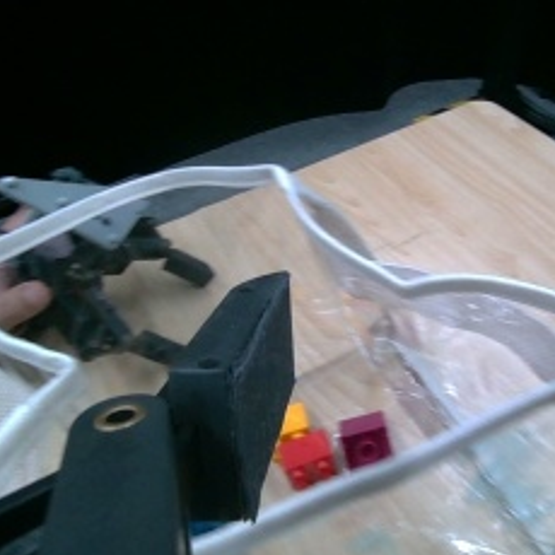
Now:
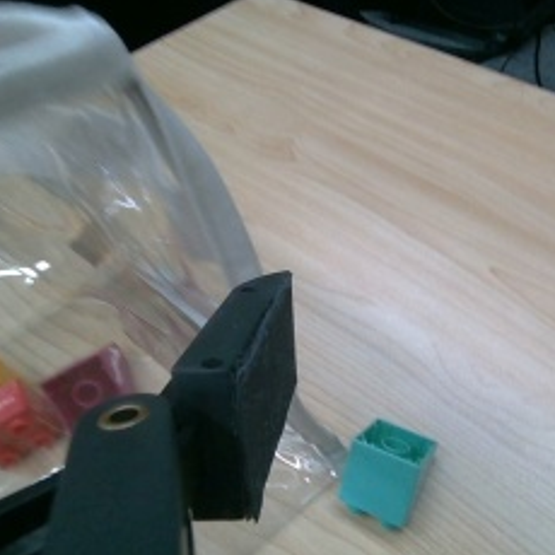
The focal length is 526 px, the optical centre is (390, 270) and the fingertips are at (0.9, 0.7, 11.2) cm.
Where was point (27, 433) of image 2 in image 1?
[324, 474]
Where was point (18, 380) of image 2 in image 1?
[321, 430]
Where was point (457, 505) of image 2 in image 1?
out of view
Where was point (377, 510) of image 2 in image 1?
out of view
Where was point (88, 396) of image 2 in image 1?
[367, 453]
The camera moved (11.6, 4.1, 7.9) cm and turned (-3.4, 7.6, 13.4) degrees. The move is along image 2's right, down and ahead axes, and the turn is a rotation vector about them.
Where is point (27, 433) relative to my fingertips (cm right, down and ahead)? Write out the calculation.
Same point in image 1: (324, 474)
Lens distortion: small
With the camera's turn undone = (324, 474) rotated by (3.4, -7.6, -13.4) degrees = (300, 460)
Shift in x = 300 − 27 = 273 px
Pixels from centre = 300 − 390 = -90 px
Depth = (focal length × move right − pixels from centre × move ahead) / shift = (526 × 11.6 − (-90) × 7.9) / 273 = (6101.6 − (-711)) / 273 = 6812.6 / 273 = 25.0 cm
Right of the camera = (x − centre x) × depth / focal length = (27 − 390) × 25.0 / 526 = -17.3 cm
Down from the camera = (y − centre y) × depth / focal length = (433 − 270) × 25.0 / 526 = 7.7 cm
Offset = (right, down, depth) − fingertips = (-17.3, 7.7, 25.0) − (0.9, 0.7, 11.2) = (-18.2, 7.0, 13.8) cm
Between the fingers? no
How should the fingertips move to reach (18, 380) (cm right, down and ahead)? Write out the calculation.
Same point in image 1: (321, 430)
Lens distortion: small
With the camera's turn undone = (321, 430) rotated by (3.4, -7.6, -13.4) degrees = (287, 419)
Shift in x = 287 − 18 = 269 px
Pixels from centre = 287 − 390 = -103 px
Depth = (focal length × move right − pixels from centre × move ahead) / shift = (526 × 11.6 − (-103) × 7.9) / 269 = (6101.6 − (-813.7)) / 269 = 6915.3 / 269 = 25.7 cm
Right of the camera ≈ -18.4 cm
Down from the camera ≈ 5.4 cm
Offset = (right, down, depth) − fingertips = (-18.4, 5.4, 25.7) − (0.9, 0.7, 11.2) = (-19.3, 4.7, 14.5) cm
Between the fingers? no
